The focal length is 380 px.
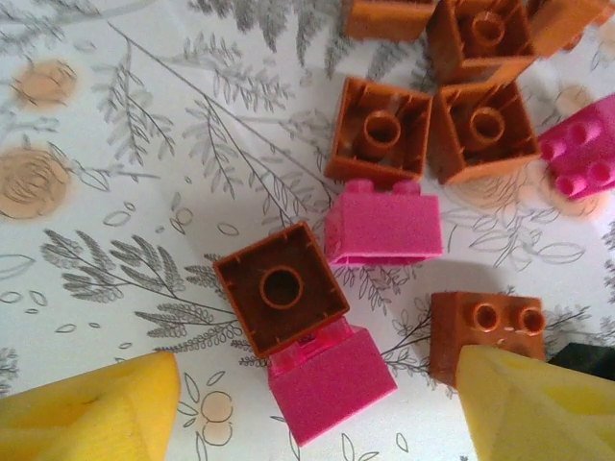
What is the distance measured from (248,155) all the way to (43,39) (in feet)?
0.299

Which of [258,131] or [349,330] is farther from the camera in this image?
[258,131]

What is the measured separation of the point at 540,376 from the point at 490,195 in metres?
0.096

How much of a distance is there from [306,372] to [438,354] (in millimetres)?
55

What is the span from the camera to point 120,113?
0.142m

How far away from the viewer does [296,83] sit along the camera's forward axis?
0.153 metres

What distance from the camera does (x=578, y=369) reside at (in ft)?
0.420

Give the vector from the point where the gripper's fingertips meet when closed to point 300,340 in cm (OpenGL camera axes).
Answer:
(-0.5, 0.2, -1.8)

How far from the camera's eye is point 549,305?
14.8cm

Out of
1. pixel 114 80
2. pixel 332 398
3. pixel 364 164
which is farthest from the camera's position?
pixel 114 80

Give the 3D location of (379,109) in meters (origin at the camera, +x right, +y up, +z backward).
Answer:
(0.025, 0.045, -0.138)

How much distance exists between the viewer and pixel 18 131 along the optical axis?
136 mm

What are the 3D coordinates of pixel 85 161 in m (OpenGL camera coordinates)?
(-0.083, 0.026, -0.137)

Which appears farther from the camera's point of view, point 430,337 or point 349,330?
point 430,337

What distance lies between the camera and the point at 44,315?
12.5cm

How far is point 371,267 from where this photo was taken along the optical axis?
5.58 inches

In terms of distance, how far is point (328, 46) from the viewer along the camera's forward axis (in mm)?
158

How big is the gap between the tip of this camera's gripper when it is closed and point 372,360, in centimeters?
1.9

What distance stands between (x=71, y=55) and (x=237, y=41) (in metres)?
0.064

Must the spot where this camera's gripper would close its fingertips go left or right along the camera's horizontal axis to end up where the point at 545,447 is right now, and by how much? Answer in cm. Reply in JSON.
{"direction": "right", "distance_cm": 3.6}

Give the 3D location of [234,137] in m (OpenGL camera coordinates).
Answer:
(-0.029, 0.036, -0.145)

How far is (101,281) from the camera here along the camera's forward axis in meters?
0.130

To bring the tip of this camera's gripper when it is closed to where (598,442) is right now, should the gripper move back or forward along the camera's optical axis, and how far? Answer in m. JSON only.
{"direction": "back", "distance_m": 0.039}

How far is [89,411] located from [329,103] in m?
0.130

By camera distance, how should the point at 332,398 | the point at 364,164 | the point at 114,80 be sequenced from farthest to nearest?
the point at 114,80 → the point at 364,164 → the point at 332,398

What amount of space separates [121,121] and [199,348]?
90 millimetres

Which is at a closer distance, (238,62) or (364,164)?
(364,164)
